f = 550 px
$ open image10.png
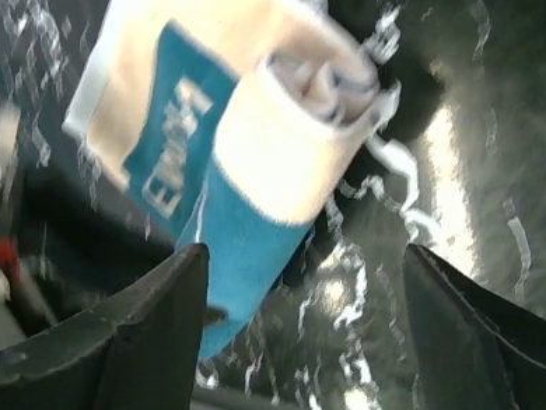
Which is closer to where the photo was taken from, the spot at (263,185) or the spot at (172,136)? The spot at (263,185).
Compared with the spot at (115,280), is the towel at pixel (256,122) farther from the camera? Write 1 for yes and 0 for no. 0
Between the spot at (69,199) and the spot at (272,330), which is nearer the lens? The spot at (69,199).
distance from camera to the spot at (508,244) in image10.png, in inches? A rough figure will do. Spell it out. Ten inches.
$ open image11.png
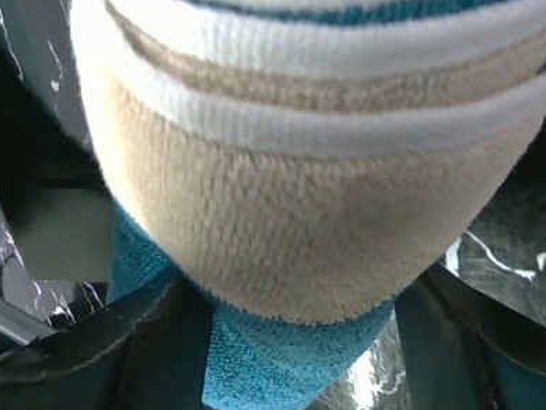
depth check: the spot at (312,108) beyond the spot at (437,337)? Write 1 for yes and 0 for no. 0
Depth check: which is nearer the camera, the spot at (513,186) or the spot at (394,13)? The spot at (394,13).
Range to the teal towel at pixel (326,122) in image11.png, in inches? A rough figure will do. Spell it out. Three inches.
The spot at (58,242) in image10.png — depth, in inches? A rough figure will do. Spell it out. Eleven inches.
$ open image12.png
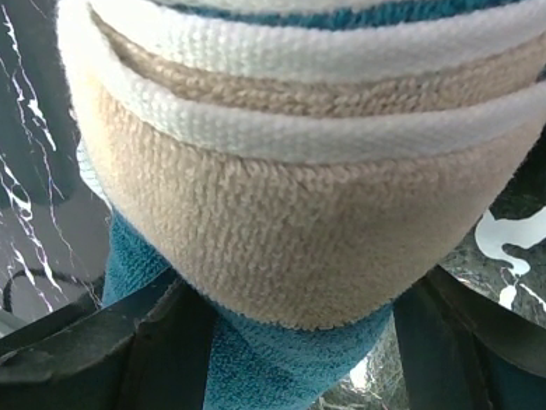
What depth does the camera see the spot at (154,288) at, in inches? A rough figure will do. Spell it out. Four inches.
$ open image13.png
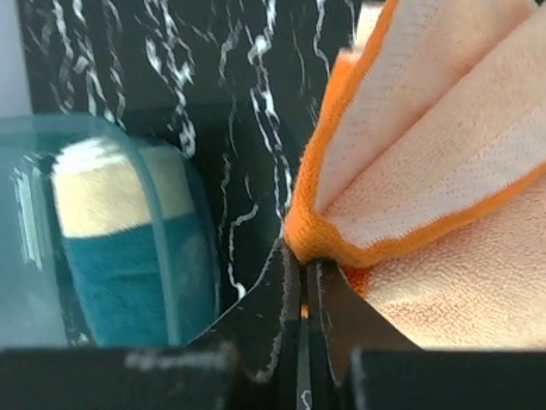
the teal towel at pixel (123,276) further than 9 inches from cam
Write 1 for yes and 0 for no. 1
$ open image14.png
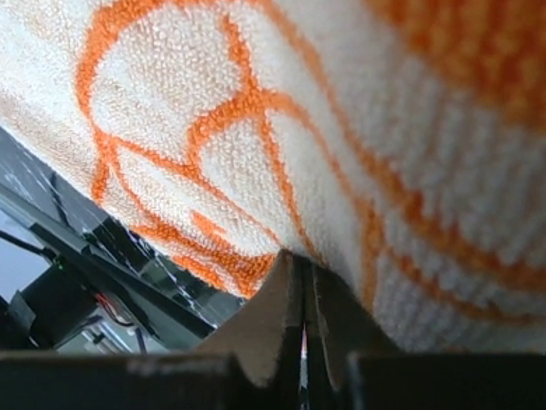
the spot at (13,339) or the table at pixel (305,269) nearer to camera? The table at pixel (305,269).
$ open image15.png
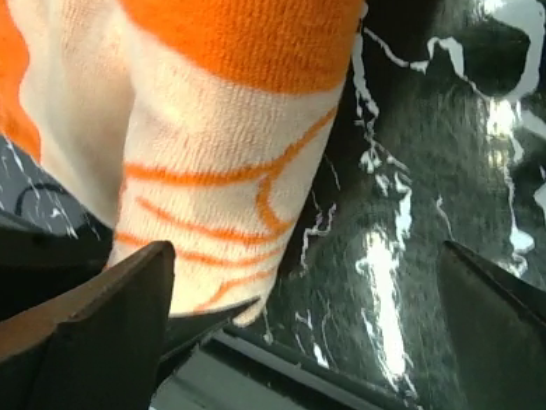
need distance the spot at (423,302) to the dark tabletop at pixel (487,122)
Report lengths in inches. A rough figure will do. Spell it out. Three inches.
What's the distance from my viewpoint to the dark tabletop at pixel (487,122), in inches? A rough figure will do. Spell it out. Six inches.
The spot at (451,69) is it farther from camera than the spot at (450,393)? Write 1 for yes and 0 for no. 0
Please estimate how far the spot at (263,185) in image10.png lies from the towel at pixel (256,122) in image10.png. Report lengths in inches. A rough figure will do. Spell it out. One inch.
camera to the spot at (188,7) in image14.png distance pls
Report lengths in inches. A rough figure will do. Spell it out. Four inches.
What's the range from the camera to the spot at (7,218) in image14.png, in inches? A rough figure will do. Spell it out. Thirty-two inches.
